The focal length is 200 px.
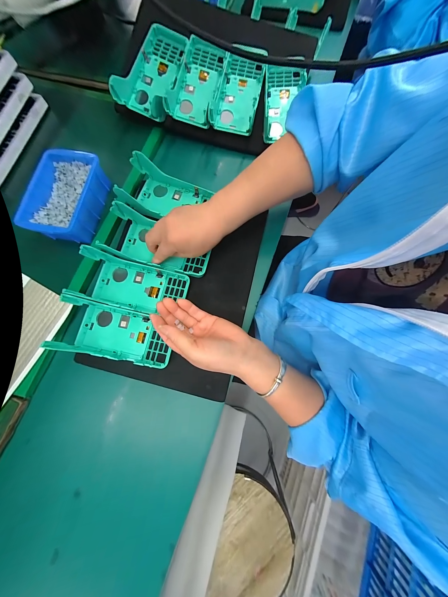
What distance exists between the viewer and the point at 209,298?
1.095 ft

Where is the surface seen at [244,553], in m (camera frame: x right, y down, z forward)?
(0.048, 0.599, 0.471)

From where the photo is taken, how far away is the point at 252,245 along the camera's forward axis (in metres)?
0.347

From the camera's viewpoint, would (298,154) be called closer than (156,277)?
Yes

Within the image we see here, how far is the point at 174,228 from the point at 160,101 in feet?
0.891

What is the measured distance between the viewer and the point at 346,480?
22.5cm

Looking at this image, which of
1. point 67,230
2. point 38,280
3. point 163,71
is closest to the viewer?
point 67,230

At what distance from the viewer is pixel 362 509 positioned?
0.202 metres

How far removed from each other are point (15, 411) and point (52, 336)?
121 millimetres

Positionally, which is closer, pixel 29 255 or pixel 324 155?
pixel 324 155

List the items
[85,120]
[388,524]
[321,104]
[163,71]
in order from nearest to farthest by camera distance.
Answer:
[388,524]
[321,104]
[163,71]
[85,120]

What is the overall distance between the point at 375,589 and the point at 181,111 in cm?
111.2

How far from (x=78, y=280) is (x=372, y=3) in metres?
1.471

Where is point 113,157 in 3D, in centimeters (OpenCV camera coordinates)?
(-24.8, -31.8, 45.2)

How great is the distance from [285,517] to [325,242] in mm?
645

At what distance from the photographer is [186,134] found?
1.319 ft

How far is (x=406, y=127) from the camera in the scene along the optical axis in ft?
0.617

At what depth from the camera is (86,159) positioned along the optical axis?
1.119 feet

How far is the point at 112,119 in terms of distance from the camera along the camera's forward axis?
0.427 m

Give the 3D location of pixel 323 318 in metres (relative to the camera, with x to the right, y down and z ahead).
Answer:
(0.088, 0.018, 0.177)

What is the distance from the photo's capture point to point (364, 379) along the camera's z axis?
0.200 m

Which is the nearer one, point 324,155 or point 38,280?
point 324,155

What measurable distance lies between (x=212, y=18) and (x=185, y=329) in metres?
0.608
